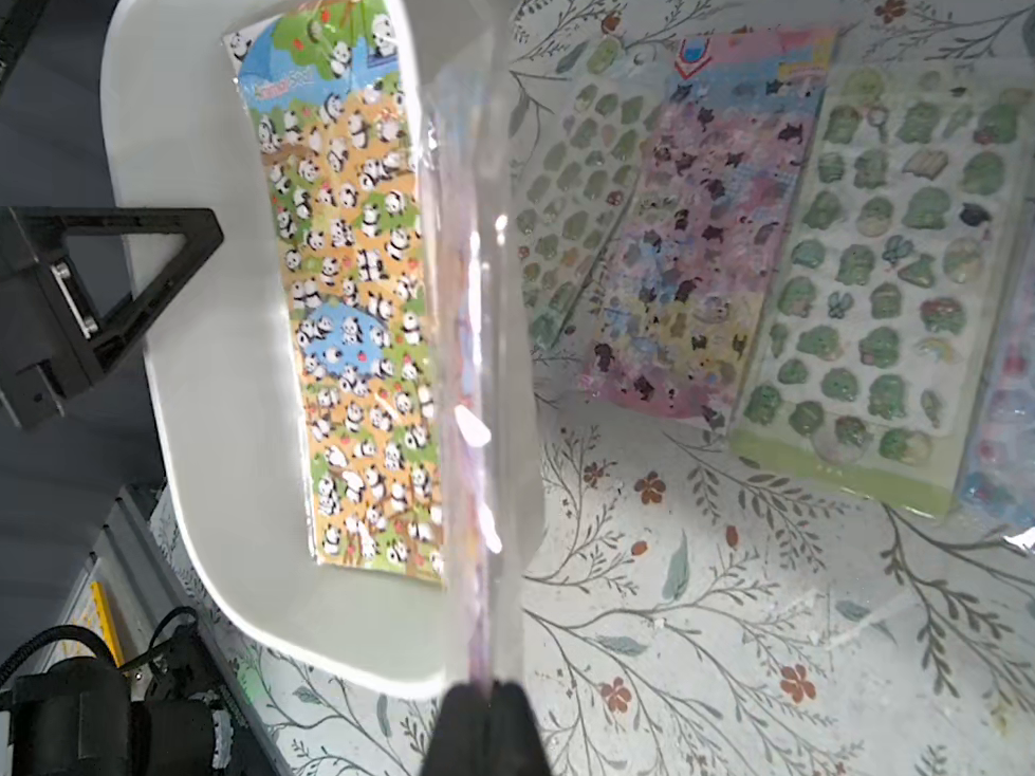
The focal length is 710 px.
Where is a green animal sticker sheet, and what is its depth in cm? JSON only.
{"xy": [881, 309], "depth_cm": 33.0}
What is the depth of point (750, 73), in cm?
41.7
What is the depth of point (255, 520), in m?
0.314
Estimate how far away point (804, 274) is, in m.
0.360
